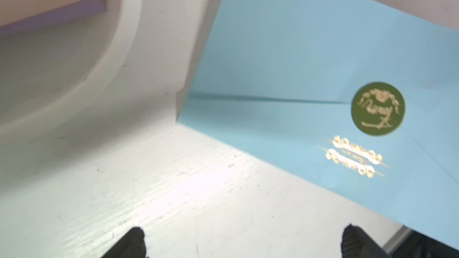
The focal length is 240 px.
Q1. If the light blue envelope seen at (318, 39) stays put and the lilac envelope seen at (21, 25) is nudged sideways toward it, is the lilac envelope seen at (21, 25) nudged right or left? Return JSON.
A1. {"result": "right"}

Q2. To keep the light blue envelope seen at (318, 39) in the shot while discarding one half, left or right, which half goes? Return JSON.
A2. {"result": "left"}

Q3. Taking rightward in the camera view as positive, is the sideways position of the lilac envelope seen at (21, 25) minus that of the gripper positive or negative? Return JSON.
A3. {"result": "negative"}

